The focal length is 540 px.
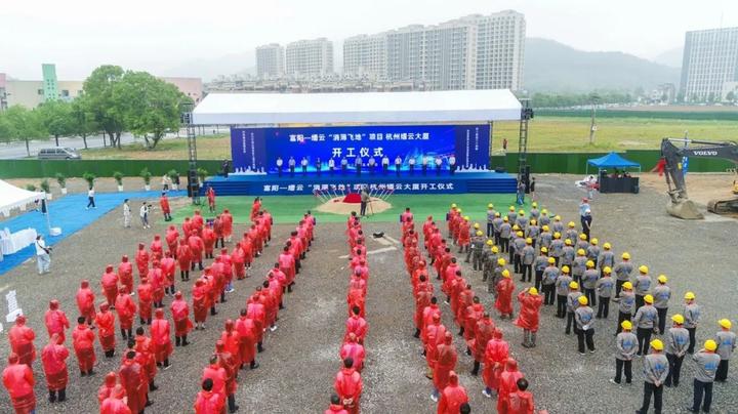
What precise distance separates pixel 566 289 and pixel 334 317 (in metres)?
4.82

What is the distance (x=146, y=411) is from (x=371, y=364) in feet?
12.0

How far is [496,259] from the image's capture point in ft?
41.3

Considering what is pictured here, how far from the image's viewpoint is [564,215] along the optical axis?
2070cm

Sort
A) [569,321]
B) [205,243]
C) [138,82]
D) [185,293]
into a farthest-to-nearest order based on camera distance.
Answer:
[138,82], [205,243], [185,293], [569,321]

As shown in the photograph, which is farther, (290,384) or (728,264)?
(728,264)

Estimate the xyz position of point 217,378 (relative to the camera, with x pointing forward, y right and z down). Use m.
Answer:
(7.06, -1.99, 2.26)

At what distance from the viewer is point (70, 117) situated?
45438 mm

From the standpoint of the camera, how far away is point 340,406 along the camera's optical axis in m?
6.32

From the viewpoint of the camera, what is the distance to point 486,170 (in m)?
27.5

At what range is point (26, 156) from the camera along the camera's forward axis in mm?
45875

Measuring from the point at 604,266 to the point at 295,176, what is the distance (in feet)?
57.0

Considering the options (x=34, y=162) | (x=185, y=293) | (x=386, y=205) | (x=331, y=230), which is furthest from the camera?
(x=34, y=162)

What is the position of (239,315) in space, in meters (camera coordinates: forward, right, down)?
(11.64, -2.82, 2.35)

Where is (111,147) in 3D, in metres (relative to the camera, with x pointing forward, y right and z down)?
(51.88, -24.98, -5.81)

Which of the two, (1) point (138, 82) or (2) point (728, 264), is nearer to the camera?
(2) point (728, 264)

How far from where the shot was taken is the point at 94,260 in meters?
15.7

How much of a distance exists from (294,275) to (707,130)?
62647mm

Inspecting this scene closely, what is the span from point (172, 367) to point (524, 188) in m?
16.9

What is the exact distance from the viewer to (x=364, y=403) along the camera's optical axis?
819 cm

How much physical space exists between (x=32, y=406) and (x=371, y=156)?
2078 centimetres

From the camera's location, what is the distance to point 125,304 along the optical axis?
32.9 ft

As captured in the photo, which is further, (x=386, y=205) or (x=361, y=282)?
(x=386, y=205)
